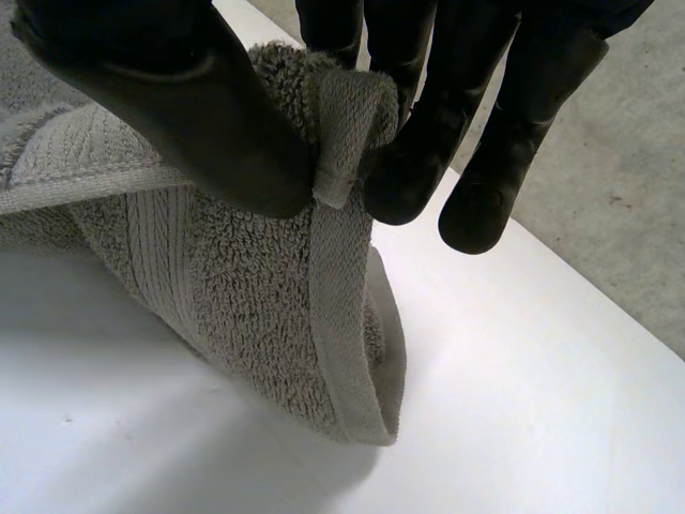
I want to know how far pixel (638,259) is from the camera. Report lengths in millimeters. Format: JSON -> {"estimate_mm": 569}
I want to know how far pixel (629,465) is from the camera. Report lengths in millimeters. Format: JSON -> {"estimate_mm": 339}
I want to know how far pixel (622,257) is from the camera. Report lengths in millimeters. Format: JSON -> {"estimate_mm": 578}
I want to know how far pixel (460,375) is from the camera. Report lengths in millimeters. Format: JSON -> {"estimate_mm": 316}
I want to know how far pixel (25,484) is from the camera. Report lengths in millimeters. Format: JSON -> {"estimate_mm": 150}
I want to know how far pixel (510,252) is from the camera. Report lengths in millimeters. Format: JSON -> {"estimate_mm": 535}
